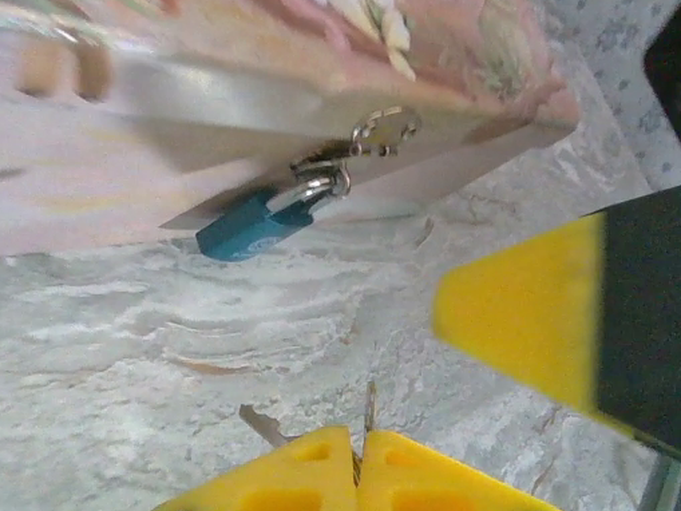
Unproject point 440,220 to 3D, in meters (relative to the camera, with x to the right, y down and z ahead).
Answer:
(0.052, -0.018, 0.272)

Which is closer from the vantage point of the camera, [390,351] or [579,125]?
[390,351]

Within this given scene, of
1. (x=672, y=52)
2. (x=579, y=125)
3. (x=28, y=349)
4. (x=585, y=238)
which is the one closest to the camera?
(x=585, y=238)

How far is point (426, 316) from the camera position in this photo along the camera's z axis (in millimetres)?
233

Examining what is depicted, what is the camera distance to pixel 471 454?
8.64 inches

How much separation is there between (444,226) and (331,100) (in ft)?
0.57

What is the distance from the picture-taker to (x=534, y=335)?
0.318ft

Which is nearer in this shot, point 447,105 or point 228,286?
point 447,105

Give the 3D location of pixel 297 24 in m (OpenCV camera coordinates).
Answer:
(-0.008, -0.044, 0.101)

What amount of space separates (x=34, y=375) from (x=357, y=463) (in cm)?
9.1

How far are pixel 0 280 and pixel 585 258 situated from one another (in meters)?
0.13

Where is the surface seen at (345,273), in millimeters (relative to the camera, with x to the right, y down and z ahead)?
(2, 7, 210)

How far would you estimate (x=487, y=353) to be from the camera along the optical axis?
4.10 inches

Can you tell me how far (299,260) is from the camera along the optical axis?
0.643 feet

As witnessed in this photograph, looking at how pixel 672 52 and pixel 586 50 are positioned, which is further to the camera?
pixel 586 50

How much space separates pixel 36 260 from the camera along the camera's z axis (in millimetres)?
136

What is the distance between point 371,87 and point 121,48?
54mm

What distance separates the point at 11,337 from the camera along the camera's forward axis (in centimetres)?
12.5

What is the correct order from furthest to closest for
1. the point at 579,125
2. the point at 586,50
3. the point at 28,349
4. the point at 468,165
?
1. the point at 586,50
2. the point at 579,125
3. the point at 468,165
4. the point at 28,349

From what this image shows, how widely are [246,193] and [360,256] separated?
0.09m

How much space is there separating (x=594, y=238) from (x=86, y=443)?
0.12 metres

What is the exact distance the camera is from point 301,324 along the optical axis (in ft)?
0.61

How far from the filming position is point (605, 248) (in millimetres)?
91
